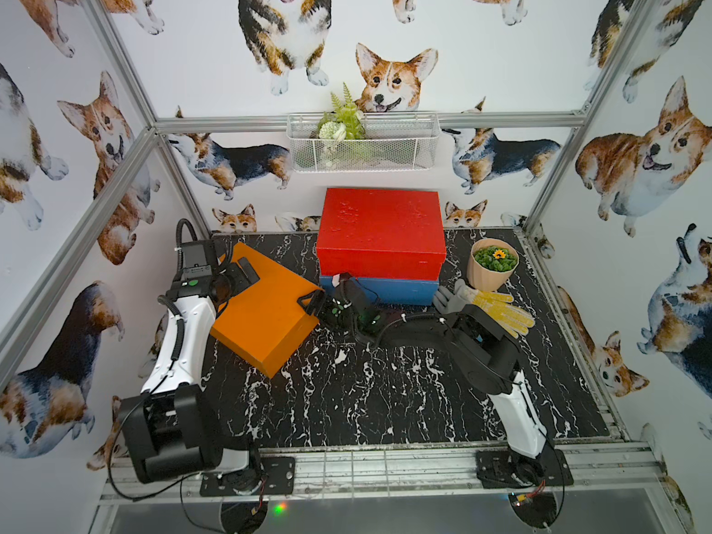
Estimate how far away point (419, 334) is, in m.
0.623
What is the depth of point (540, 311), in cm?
102.6
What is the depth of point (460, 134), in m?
1.013
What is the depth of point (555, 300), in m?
1.098
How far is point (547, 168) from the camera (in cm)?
109.4
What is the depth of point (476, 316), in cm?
57.5
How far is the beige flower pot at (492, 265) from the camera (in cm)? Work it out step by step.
Endpoints: (468, 261), (516, 269)
Real size ≈ 13.6 cm
Size in the image = sqrt((516 - 468)^2 + (269 - 261)^2) = 49 px
Focal length ≈ 340 px
Distance from the camera = focal length * real size / size in the image = 340 * 13.6 / 49 = 94.4 cm
